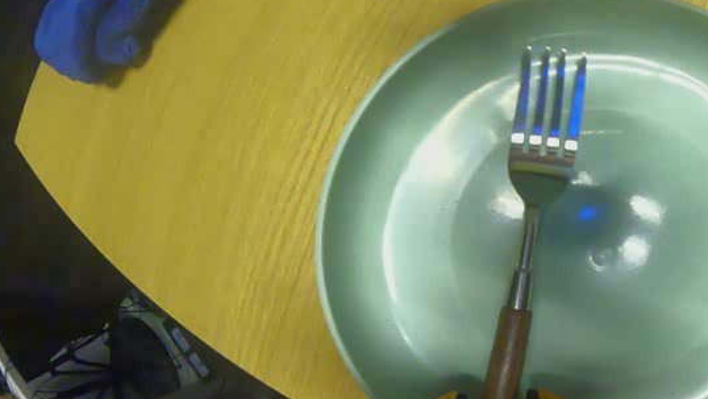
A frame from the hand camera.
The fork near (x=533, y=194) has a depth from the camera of 144 mm.
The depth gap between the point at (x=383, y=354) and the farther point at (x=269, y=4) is 70 mm.
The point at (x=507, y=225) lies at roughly 150 mm from the camera.
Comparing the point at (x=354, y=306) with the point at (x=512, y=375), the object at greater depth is the point at (x=354, y=306).
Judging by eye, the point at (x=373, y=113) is 149 mm from the camera.
